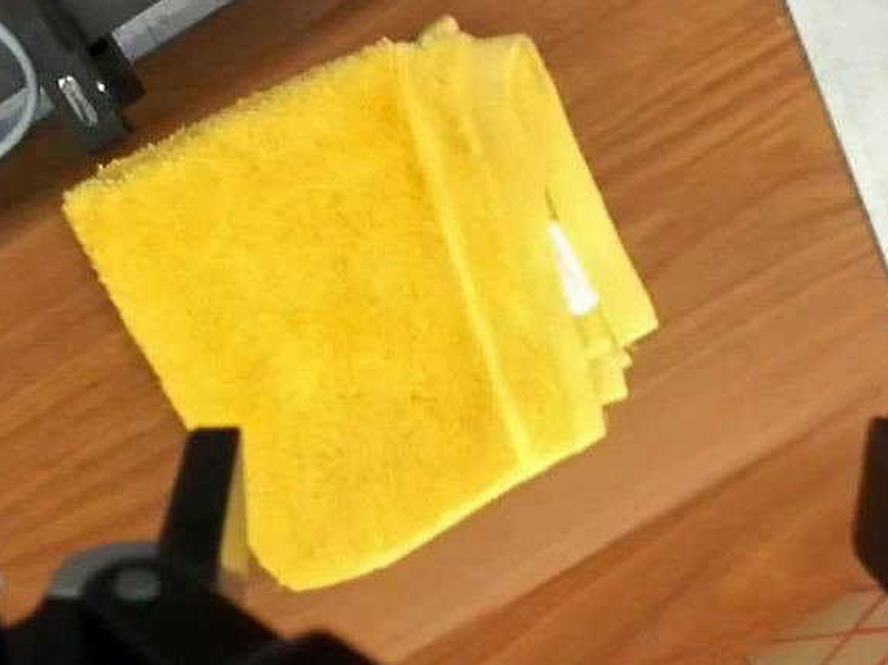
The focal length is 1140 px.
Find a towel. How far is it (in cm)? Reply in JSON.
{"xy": [360, 301], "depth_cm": 41.4}
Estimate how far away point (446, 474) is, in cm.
43.6
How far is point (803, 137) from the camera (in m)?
0.433
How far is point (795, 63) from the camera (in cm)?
42.2
